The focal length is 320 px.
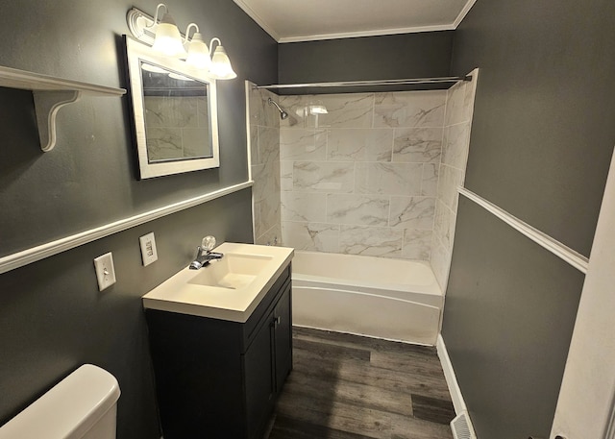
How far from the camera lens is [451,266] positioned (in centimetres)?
227

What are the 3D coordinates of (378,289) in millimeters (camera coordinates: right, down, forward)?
(553, 549, 2480)

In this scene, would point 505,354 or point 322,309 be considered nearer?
point 505,354

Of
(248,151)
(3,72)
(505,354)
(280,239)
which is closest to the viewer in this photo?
(3,72)

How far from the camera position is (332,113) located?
3.00 meters

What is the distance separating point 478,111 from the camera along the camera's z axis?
6.15 ft

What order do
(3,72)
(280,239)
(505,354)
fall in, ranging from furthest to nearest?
(280,239), (505,354), (3,72)

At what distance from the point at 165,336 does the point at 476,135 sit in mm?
1988

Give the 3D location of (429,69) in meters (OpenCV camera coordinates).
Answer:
(1.04, -1.29, 2.72)

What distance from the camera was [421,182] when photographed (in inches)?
116

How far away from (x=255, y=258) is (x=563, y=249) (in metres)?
1.43

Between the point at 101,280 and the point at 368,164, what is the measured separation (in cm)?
242

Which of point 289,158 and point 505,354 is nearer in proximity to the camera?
point 505,354

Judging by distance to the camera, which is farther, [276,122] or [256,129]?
[276,122]

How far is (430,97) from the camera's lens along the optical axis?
9.11 ft

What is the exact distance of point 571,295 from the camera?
0.91 m

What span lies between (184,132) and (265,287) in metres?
0.88

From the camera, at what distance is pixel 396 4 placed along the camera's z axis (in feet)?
7.21

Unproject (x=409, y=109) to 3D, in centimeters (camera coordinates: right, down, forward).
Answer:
(92, -99, 284)

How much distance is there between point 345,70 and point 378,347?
93.6 inches

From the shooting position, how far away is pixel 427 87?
9.04ft

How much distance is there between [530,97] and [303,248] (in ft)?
8.10

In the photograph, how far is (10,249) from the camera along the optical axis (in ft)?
2.90
